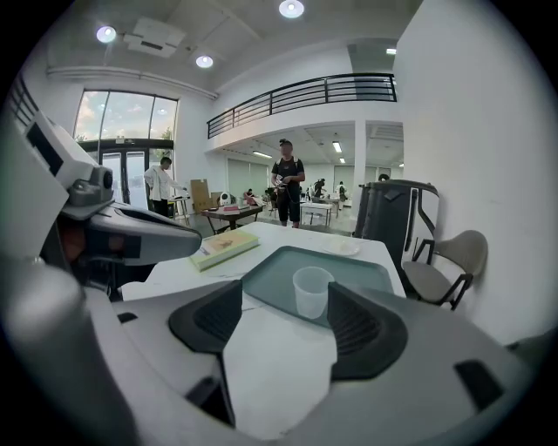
Please report the distance between the lens and the grey-green tray at (267, 277). Use meters. Roughly is fine. Answer: Approximately 0.3 m
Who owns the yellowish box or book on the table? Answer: The photo can't tell.
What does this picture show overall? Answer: A robot gripper's view of a white table with a tray, a cup and a yellowish box or book, in a bright room with people in the background.
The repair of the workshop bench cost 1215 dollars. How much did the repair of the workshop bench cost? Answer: 1215 dollars.
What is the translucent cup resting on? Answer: A grey-green tray.
If I'm looking through this camera, how far away is pixel (220, 178) (meters)? Roughly is fine. Answer: Approximately 5.4 m
